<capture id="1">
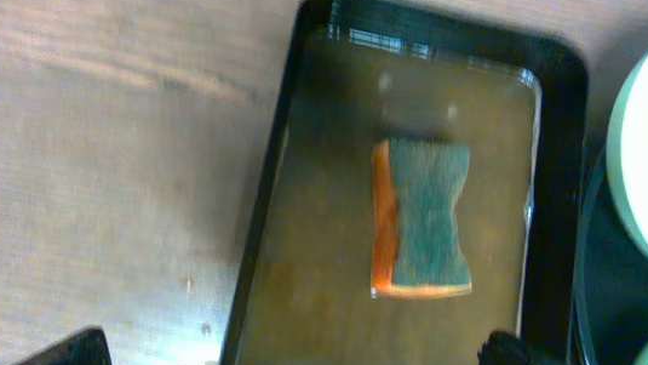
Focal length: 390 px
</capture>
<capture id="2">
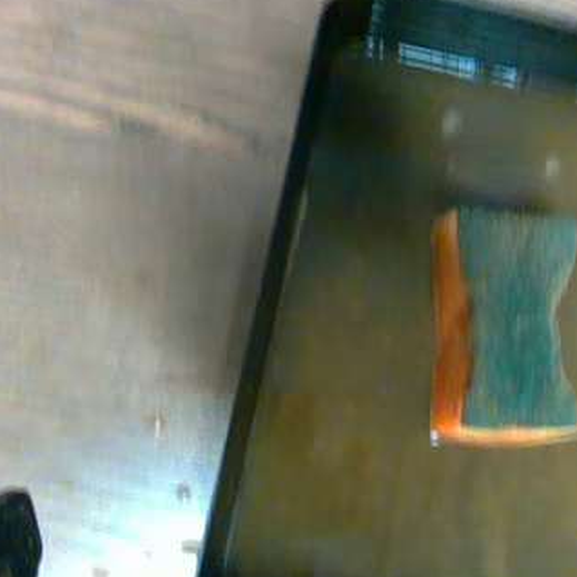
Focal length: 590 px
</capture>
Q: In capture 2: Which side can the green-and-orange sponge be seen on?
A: right
